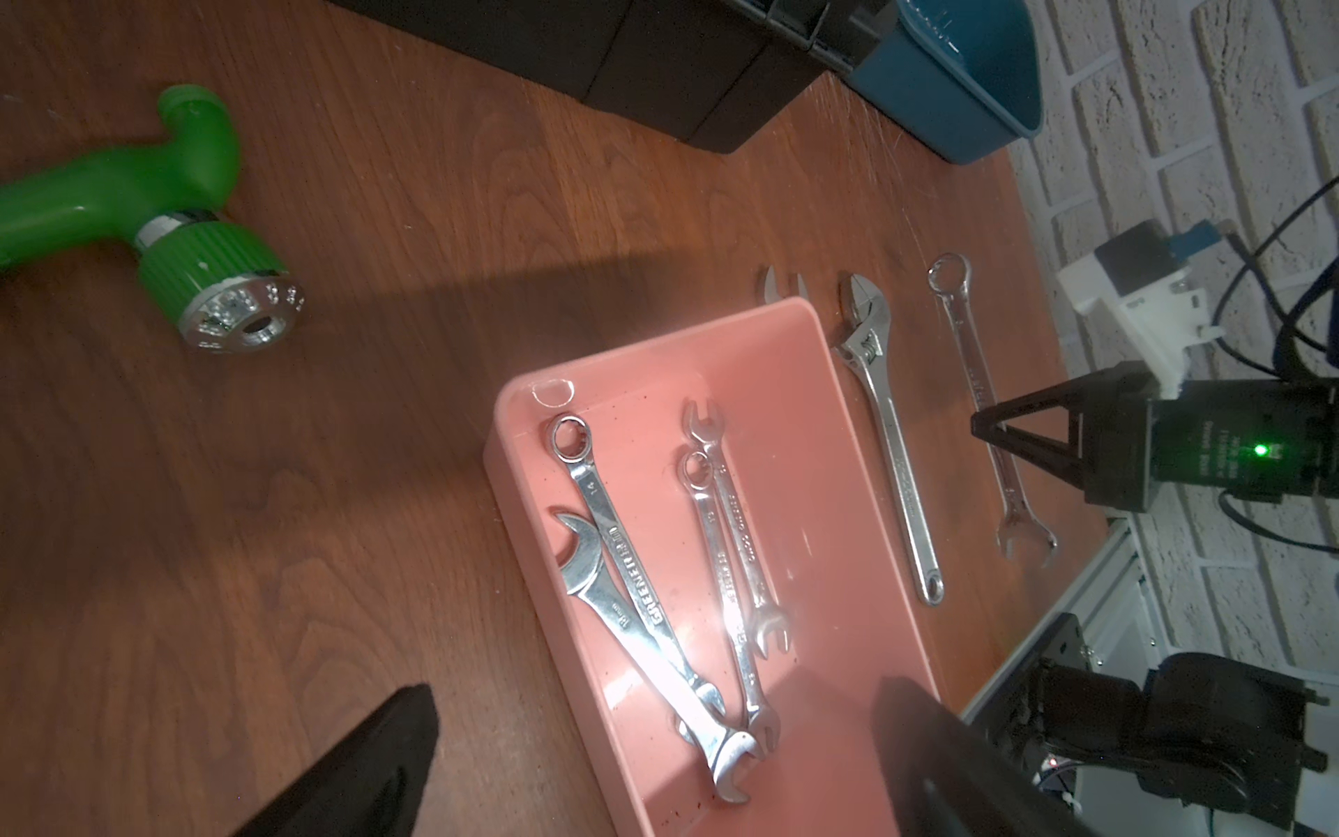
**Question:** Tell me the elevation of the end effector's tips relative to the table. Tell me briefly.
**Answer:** To bring its tips level with the table, the hand must descend 143 millimetres.

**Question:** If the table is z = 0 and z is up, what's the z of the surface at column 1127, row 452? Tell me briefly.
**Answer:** The surface at column 1127, row 452 is 126 millimetres above the table.

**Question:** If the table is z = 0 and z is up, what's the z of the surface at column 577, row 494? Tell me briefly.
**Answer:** The surface at column 577, row 494 is 0 millimetres above the table.

